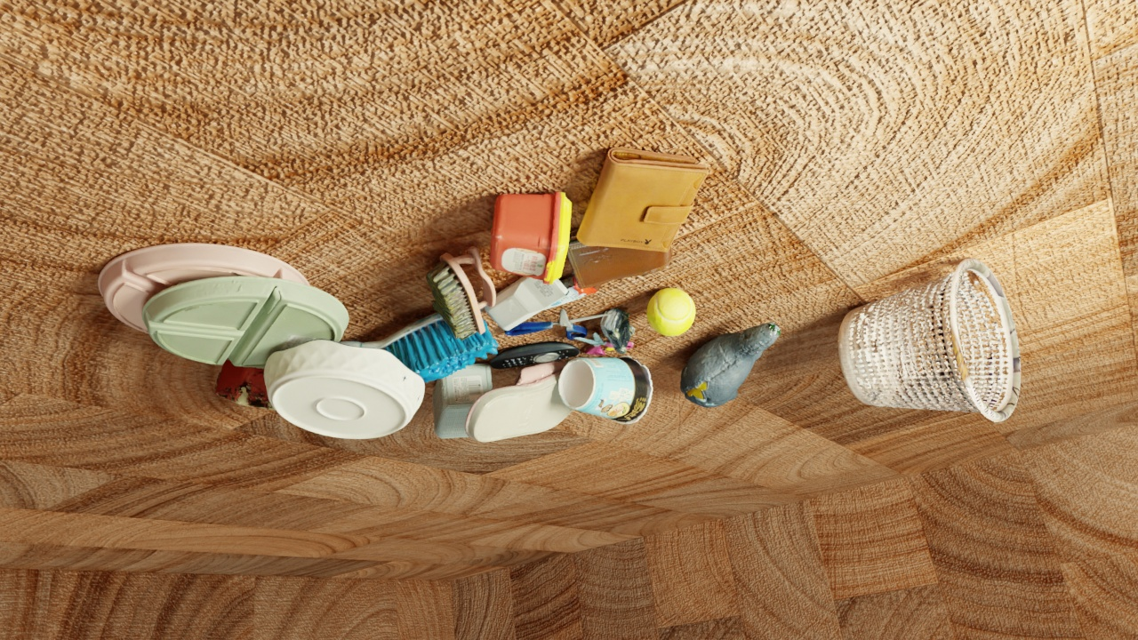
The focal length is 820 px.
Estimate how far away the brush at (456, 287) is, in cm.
97.6
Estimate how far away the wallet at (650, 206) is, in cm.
85.0
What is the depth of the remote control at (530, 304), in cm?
103.1
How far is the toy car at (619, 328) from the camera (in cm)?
117.1
